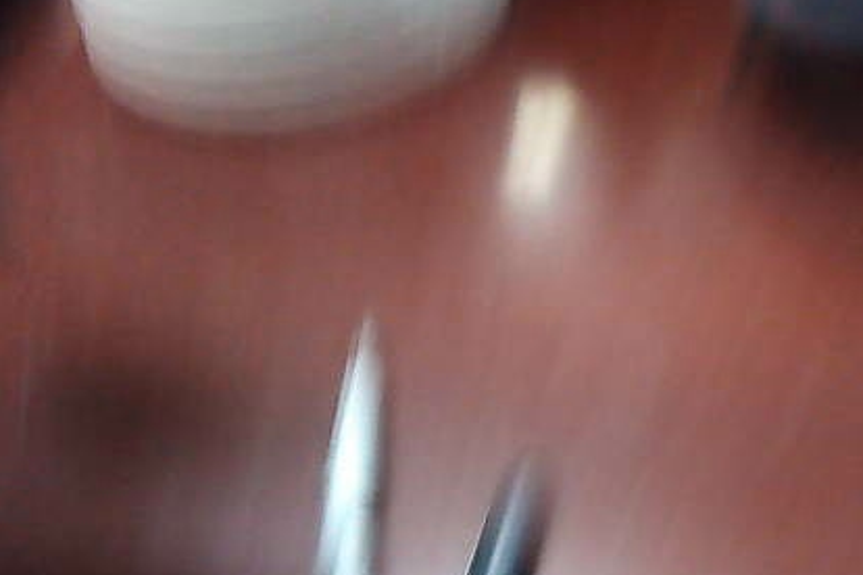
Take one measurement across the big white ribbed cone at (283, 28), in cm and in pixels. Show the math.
Real span ~ 15.1 cm
Opposite edges: (80, 28), (495, 28)
Span in the image = 495 - 80 = 415 px
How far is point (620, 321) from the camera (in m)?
0.275
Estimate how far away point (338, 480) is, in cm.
25.2
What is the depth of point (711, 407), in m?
0.257
